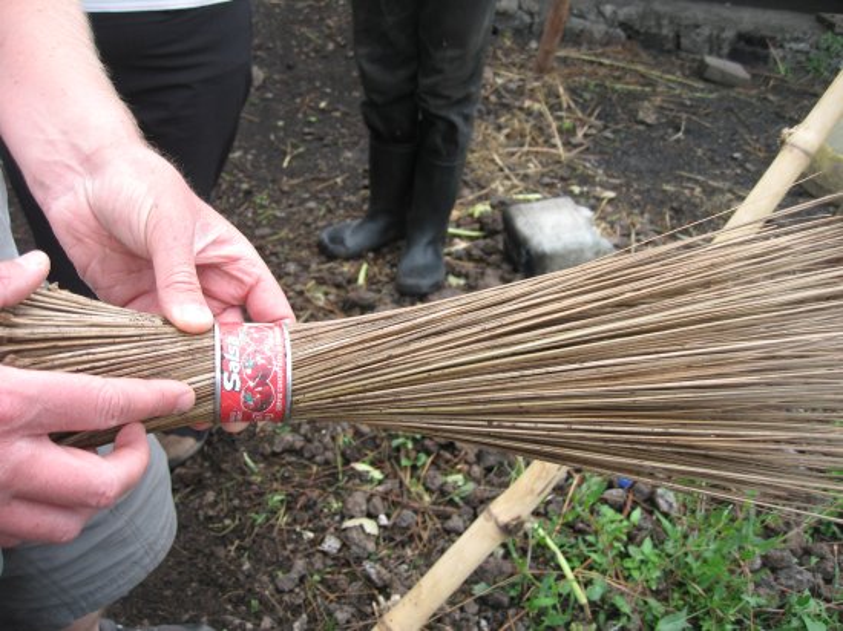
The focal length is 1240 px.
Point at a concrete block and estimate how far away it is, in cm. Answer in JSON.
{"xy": [551, 235], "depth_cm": 267.7}
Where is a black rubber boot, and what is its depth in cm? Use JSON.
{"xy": [428, 227], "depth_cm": 270.7}
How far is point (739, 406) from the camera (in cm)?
147.2
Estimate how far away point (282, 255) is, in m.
2.835
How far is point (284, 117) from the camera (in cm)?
340.7
